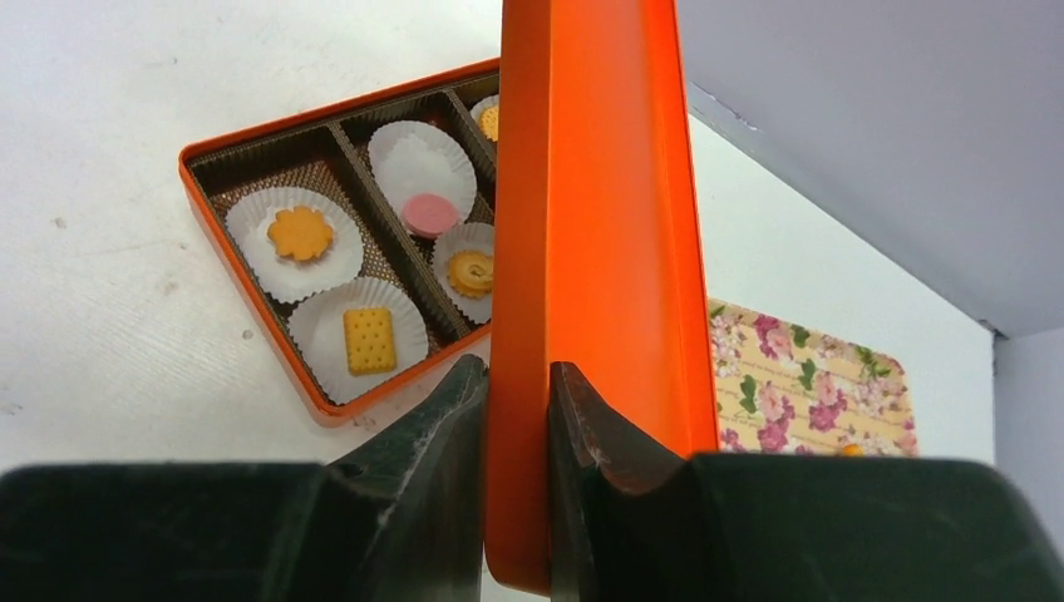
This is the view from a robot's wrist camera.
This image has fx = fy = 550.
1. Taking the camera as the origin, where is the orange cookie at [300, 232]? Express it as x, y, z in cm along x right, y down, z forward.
(-16.4, -4.9, 39.1)
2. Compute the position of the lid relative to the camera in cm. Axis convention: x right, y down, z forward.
(4.7, 0.2, 23.1)
